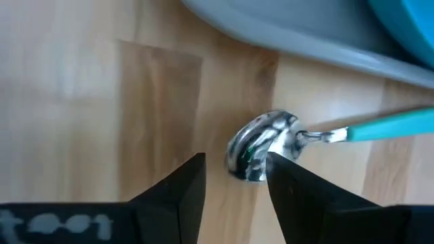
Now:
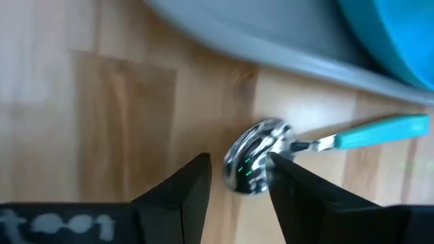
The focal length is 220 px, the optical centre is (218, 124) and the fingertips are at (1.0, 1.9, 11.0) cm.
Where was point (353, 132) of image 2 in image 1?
[370, 124]
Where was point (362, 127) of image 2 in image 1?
[383, 118]
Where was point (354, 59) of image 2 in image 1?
[380, 48]
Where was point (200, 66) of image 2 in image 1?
[223, 53]
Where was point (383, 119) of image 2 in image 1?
[413, 111]
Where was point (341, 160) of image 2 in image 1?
[366, 151]
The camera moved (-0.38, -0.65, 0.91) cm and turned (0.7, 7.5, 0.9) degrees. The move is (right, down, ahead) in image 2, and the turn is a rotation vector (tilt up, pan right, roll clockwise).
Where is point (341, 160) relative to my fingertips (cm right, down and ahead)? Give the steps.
Match in image 1: (366, 151)
Lens distortion: small
Corrected for the turn = (366, 151) rotated by (-0.7, -7.5, -0.9) degrees = (328, 150)
Disparity in x = 328 − 341 = -13 px
Pixels from centre = 328 − 218 = 110 px
Depth = (focal length × move right − pixels from centre × move ahead) / disparity = (220 × (-0.38) − 110 × 0.91) / (-13) = (-83.6 − 100.1) / (-13) = -183.7 / (-13) = 14.1 cm
Right of the camera = (x − centre x) × depth / focal length = (341 − 218) × 14.1 / 220 = 7.9 cm
Down from the camera = (y − centre y) × depth / focal length = (160 − 124) × 14.1 / 220 = 2.3 cm
Offset = (right, down, depth) − fingertips = (7.9, 2.3, 14.1) − (1.0, 1.9, 11.0) = (6.9, 0.4, 3.1) cm
If I closed now, would that point be between the fingertips? no
